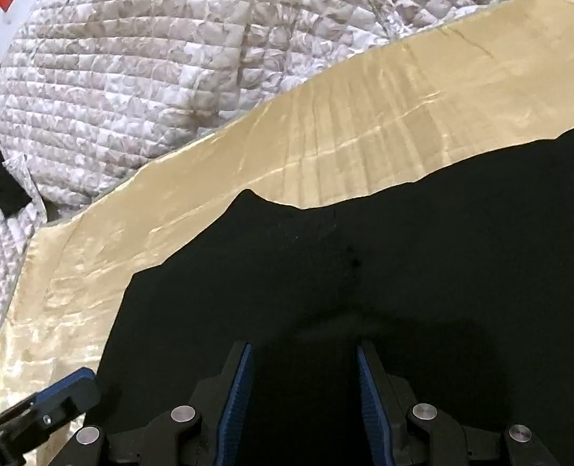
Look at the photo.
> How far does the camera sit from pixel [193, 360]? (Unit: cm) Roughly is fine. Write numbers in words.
Fifteen centimetres.
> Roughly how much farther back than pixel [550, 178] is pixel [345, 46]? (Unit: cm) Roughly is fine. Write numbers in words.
Twenty-nine centimetres.
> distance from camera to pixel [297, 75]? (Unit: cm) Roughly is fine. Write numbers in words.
Forty-two centimetres.
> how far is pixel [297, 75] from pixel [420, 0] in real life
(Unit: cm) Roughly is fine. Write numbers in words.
Twenty-one centimetres.
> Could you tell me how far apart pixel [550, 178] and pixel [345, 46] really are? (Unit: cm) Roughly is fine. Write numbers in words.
Thirty-seven centimetres.
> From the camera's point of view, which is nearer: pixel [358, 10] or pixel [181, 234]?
Pixel [181, 234].
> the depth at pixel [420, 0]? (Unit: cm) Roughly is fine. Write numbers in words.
Thirty-two centimetres.
